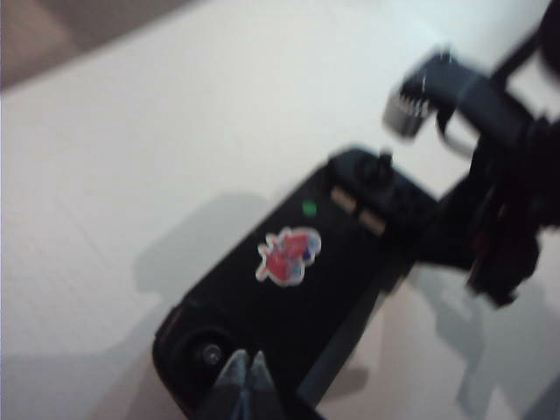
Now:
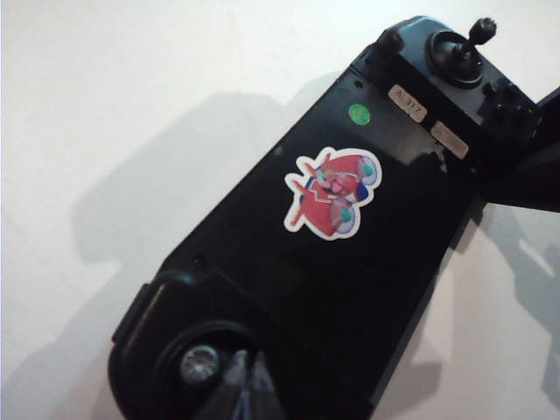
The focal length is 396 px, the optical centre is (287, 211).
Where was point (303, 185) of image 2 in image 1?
[268, 252]
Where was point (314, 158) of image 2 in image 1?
[277, 236]
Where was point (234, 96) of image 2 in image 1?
[236, 193]
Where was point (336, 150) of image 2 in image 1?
[292, 230]
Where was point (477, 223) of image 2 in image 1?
[407, 276]
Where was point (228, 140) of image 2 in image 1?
[230, 220]
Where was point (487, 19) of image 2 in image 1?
[384, 148]
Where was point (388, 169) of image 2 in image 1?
[326, 242]
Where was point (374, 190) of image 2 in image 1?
[315, 256]
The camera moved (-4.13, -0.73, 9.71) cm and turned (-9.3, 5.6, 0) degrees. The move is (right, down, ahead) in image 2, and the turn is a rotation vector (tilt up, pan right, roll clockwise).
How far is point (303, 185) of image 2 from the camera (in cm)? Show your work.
Match in image 1: (268, 252)
Lens distortion: small
Corrected for the turn = (268, 252) rotated by (9.3, -5.6, 0) degrees = (229, 188)
Shift in x = 229 − 303 = -74 px
Pixels from centre = 229 − 287 = -58 px
Depth = (focal length × move right − pixels from centre × move ahead) ÷ shift = (396 × (-4.13) − (-58) × 9.71) ÷ (-74) = (-1635.48 − (-563.18)) ÷ (-74) = -1072.3 ÷ (-74) = 14.5 cm
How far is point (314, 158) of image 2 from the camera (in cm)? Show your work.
Match in image 1: (277, 236)
Lens distortion: small
Corrected for the turn = (277, 236) rotated by (9.3, -5.6, 0) degrees = (238, 171)
Shift in x = 238 − 314 = -76 px
Pixels from centre = 238 − 287 = -49 px
Depth = (focal length × move right − pixels from centre × move ahead) ÷ shift = (396 × (-4.13) − (-49) × 9.71) ÷ (-76) = (-1635.48 − (-475.79)) ÷ (-76) = -1159.69 ÷ (-76) = 15.3 cm
